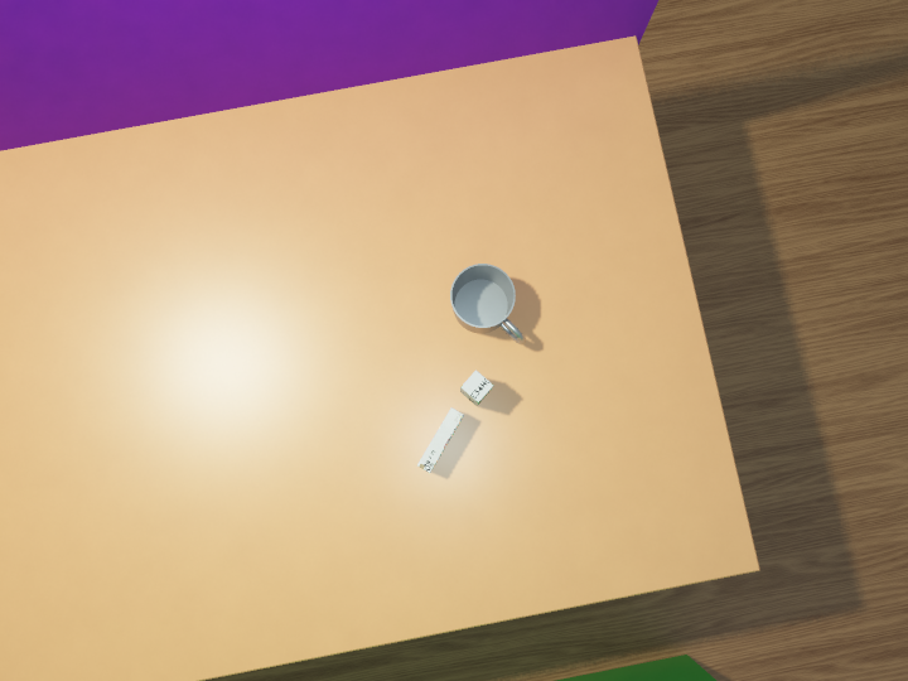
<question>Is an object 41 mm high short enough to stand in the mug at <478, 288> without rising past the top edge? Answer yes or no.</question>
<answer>Yes</answer>
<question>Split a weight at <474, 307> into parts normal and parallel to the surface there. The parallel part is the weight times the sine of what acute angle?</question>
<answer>~0 deg</answer>
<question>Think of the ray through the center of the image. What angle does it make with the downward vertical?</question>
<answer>~8 deg</answer>
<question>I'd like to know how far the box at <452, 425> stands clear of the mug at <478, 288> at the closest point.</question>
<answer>~109 mm</answer>
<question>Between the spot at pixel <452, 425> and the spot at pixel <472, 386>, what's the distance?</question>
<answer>~66 mm</answer>
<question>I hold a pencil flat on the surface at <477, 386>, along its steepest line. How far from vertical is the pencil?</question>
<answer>~90 deg</answer>
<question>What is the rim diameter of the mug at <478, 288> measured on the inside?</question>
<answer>~82 mm</answer>
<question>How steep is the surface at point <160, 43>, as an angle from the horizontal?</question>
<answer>~90 deg</answer>
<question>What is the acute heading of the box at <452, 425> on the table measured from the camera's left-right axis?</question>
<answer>~59 deg</answer>
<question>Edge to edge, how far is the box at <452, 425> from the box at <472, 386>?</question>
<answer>~22 mm</answer>
